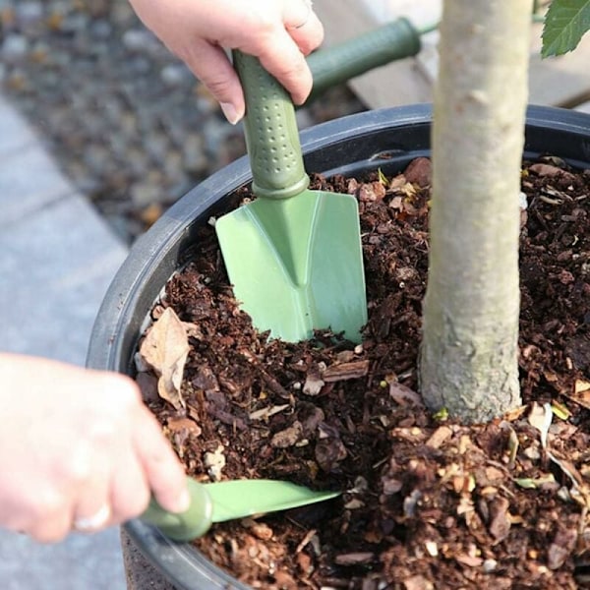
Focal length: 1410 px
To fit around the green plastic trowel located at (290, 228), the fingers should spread eighty-six millimetres.
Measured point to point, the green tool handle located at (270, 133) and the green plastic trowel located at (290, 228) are seventy-seven millimetres apart.
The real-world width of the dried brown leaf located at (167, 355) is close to twenty-seven millimetres.
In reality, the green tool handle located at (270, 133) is twenty-nine millimetres wide.
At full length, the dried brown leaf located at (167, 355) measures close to fifty-six millimetres.
